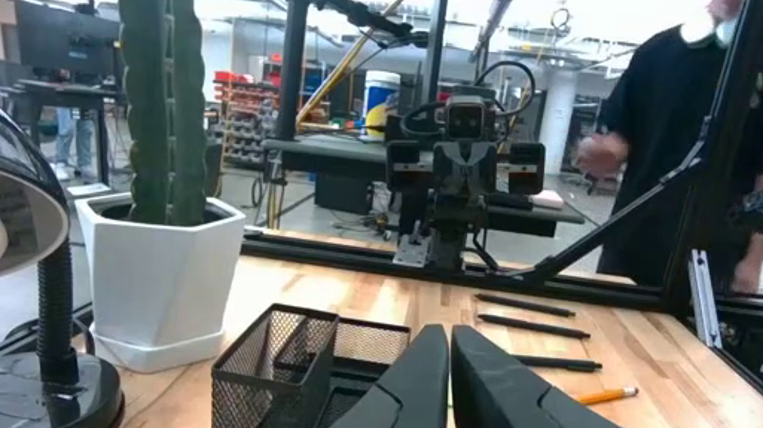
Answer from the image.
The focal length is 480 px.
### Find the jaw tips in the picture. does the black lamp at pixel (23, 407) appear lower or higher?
In the picture, the black lamp at pixel (23, 407) appears lower than the jaw tips.

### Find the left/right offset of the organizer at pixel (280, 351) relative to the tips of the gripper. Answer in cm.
10.4 centimetres left, approximately.

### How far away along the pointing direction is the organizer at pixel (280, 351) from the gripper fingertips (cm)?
21.8 centimetres more.

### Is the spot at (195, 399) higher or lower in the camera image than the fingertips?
The spot at (195, 399) is lower in the camera image.

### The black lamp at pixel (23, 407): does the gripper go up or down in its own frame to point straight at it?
The gripper should go down.

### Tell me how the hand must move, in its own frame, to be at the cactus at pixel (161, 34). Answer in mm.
It's 202 millimetres left, 95 millimetres up and 314 millimetres forward.

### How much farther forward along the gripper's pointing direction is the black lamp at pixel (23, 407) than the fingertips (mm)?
Approx. 162 millimetres.

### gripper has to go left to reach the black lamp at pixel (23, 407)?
yes

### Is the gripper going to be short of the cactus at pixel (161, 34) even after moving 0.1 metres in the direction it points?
yes

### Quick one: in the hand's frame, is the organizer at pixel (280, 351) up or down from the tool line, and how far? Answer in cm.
Go 13.0 centimetres down.

